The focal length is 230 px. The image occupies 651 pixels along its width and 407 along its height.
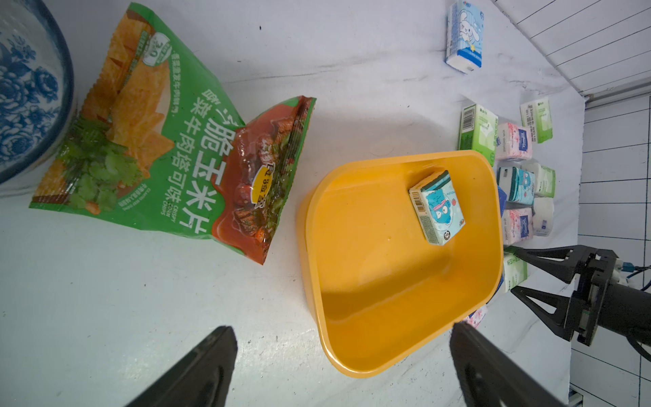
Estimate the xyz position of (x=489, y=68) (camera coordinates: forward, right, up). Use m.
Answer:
(0.379, 0.251, 0.211)

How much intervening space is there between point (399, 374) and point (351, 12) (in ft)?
1.322

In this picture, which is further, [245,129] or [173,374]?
[245,129]

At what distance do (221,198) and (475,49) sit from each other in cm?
36.8

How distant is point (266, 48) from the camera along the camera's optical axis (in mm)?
208

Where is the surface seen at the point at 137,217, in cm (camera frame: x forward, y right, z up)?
(14.8, -13.0, -0.8)

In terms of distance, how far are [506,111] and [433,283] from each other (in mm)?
328

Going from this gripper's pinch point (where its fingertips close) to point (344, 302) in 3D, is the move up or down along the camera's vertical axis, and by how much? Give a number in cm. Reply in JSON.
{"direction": "down", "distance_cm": 4.8}

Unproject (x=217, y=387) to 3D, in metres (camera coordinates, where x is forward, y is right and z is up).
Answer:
(0.084, -0.044, -0.063)

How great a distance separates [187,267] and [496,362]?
20.0 centimetres

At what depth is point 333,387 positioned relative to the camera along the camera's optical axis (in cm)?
24.3

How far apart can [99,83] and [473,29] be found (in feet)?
1.309

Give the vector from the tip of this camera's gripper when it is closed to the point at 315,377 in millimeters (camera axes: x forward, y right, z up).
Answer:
(137, -23, -114)

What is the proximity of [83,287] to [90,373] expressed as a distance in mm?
55

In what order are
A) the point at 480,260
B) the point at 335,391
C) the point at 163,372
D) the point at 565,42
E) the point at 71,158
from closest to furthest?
the point at 71,158 → the point at 163,372 → the point at 335,391 → the point at 480,260 → the point at 565,42

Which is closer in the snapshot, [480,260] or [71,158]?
[71,158]

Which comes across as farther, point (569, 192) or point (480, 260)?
point (569, 192)

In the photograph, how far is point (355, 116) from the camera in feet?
0.833

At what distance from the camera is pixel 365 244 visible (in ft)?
0.845

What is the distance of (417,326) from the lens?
231 millimetres

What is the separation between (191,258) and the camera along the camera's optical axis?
0.181 metres

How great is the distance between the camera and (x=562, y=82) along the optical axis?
525mm

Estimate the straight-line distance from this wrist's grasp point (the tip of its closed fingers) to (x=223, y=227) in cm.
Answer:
10.4

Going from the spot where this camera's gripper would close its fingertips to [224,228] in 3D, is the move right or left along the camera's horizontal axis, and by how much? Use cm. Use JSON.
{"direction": "left", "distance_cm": 7.7}

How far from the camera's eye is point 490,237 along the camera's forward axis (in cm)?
27.8

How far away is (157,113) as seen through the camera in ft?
0.437

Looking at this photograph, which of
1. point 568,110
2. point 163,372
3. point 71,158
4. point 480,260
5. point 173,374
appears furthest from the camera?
point 568,110
